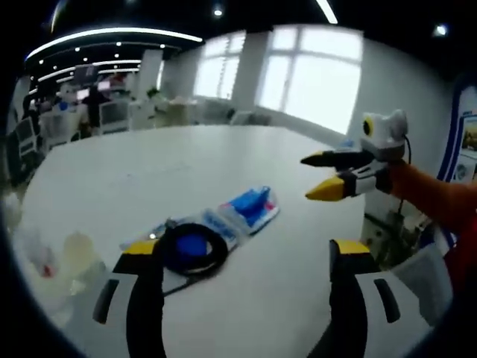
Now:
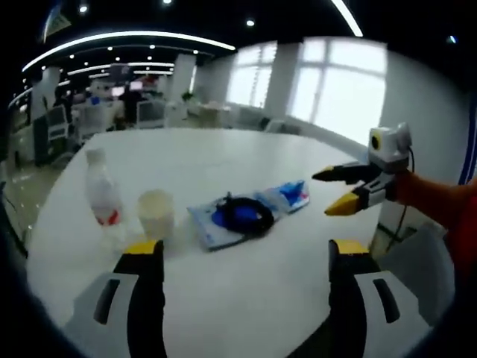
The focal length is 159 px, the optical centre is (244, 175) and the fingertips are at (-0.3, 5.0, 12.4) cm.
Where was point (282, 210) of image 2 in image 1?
[241, 233]
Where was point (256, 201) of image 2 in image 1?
[205, 226]
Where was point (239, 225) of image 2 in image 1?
[183, 265]
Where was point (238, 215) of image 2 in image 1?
[181, 251]
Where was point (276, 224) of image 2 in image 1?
[235, 252]
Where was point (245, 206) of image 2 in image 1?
[191, 235]
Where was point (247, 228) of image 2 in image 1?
[193, 268]
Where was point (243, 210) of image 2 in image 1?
[188, 242]
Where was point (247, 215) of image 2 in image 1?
[194, 249]
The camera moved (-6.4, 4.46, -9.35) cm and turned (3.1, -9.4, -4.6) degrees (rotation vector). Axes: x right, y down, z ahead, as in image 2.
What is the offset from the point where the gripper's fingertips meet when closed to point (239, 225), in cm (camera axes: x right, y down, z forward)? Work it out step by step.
In image 1: (183, 265)
Lens distortion: too large to triangulate
Depth by eye ≈ 30.0 cm
Right of the camera ≈ -1.0 cm
Down from the camera ≈ 9.9 cm
From the fingertips = (right, down, depth) − fingertips = (-1.0, 9.9, 30.0) − (-0.3, 5.0, 12.4) = (-0.7, 4.9, 17.6) cm
Is that point where the fingertips would close? no
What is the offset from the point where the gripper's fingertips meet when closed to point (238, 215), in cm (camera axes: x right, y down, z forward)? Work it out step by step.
In image 1: (181, 251)
Lens distortion: too large to triangulate
Depth by eye ≈ 32.9 cm
Right of the camera ≈ -1.3 cm
Down from the camera ≈ 8.6 cm
From the fingertips = (right, down, depth) − fingertips = (-1.3, 8.6, 32.9) − (-0.3, 5.0, 12.4) = (-1.0, 3.6, 20.5) cm
Is that point where the fingertips would close? no
